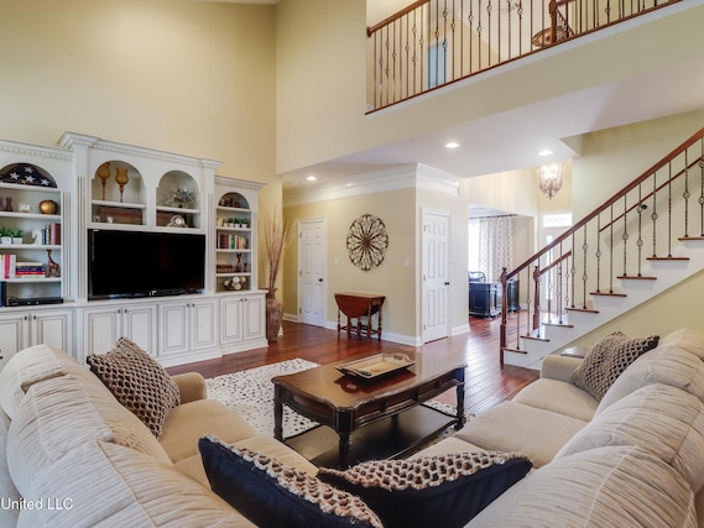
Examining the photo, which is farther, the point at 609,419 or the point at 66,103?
the point at 66,103

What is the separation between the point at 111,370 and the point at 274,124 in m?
5.11

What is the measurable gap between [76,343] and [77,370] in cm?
309

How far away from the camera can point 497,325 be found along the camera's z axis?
7114mm

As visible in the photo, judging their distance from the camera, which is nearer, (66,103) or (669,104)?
(669,104)

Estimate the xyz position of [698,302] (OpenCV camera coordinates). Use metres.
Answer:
(3.15, 0.35, 3.33)

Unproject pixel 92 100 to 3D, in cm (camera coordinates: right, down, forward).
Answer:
(-302, -191, 444)

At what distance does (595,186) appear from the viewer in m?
4.66

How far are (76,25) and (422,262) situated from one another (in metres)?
5.10

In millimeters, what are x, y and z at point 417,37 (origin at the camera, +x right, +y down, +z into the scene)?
(1004, -3443, 5677)

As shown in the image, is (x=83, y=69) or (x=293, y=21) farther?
(x=293, y=21)

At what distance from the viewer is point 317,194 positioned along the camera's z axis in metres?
6.92

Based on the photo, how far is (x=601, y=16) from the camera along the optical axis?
5.19 metres

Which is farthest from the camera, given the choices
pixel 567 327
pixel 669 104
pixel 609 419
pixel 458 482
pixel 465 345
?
pixel 465 345

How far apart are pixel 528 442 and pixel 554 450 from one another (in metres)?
0.11

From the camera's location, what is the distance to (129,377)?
1696mm

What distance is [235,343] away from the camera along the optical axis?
5041 millimetres

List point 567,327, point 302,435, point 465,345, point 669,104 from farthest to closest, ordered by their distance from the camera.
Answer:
point 465,345 > point 567,327 > point 669,104 > point 302,435

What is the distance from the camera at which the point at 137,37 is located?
4753 millimetres

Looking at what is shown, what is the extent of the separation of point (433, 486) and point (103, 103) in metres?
5.40

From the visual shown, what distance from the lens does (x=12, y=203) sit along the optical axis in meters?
3.91

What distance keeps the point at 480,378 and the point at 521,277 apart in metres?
6.28

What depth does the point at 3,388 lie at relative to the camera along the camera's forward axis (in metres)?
1.32
